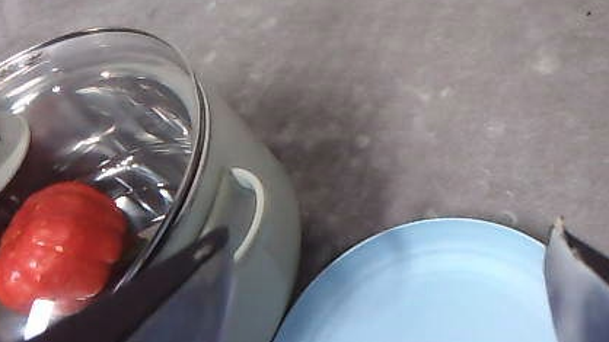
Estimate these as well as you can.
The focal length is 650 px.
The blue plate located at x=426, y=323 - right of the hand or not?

yes

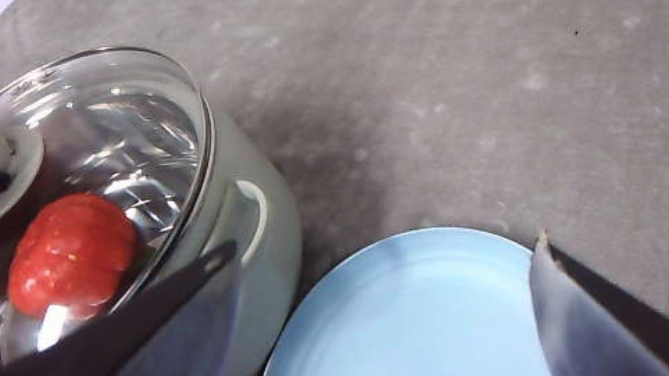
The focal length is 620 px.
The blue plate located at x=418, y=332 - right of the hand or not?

yes

